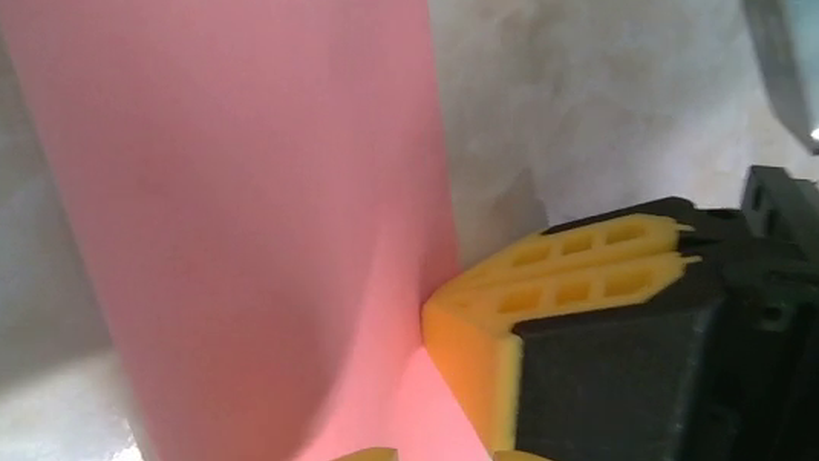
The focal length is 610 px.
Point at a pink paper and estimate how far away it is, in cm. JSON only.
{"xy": [218, 42], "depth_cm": 10.8}
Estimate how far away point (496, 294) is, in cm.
13.2
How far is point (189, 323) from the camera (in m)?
0.116
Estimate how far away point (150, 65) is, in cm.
10.2
